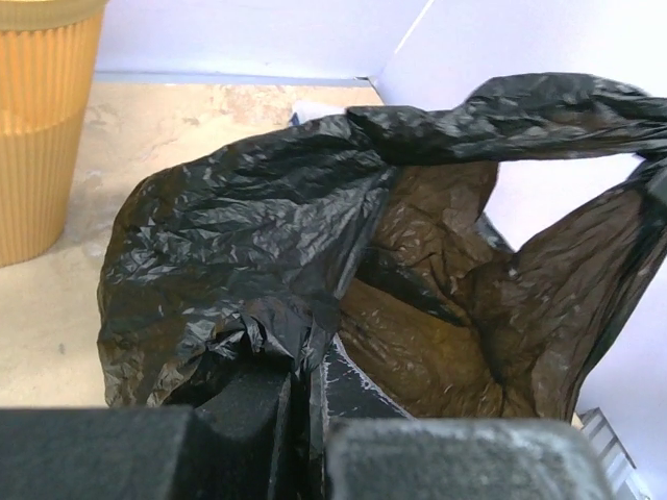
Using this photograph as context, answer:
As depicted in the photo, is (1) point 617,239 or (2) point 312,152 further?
(2) point 312,152

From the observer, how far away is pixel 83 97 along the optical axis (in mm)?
315

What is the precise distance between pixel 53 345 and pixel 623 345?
0.748 meters

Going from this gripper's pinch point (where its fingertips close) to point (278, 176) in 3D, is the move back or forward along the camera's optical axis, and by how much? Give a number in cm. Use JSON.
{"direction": "forward", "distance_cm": 12.1}

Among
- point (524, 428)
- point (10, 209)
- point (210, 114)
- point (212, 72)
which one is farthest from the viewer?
point (212, 72)

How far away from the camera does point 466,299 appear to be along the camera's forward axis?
311 mm

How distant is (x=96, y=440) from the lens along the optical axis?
0.032 meters

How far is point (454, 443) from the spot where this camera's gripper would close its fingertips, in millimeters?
117

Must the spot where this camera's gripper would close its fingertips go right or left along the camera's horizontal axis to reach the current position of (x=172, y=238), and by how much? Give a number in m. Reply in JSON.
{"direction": "left", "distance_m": 0.082}

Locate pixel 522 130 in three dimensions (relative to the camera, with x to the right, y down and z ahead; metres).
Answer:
(0.097, -0.061, 0.229)

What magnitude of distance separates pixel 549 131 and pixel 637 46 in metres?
0.500

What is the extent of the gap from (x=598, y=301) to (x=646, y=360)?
538 mm

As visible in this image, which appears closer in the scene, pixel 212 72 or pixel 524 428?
pixel 524 428

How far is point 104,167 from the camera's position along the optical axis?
1.720 ft

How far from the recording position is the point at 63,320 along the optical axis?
1.390ft

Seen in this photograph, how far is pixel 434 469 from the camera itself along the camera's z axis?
0.031 metres

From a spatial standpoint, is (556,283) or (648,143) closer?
(648,143)

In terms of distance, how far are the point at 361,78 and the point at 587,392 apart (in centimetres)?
70.6

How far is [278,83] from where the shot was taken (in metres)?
0.769

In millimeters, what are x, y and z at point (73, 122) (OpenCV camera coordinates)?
(-187, -92, 321)

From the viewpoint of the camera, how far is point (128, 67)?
621 mm

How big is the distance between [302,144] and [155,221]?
0.316ft

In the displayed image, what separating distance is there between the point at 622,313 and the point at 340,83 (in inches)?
28.51

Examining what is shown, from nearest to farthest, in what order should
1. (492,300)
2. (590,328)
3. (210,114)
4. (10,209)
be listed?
1. (590,328)
2. (492,300)
3. (10,209)
4. (210,114)

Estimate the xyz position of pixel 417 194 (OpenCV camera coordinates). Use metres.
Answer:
(0.055, -0.036, 0.292)

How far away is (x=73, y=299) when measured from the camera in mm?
437

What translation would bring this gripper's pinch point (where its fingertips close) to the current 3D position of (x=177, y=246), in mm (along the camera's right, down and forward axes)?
(-78, -28, 97)
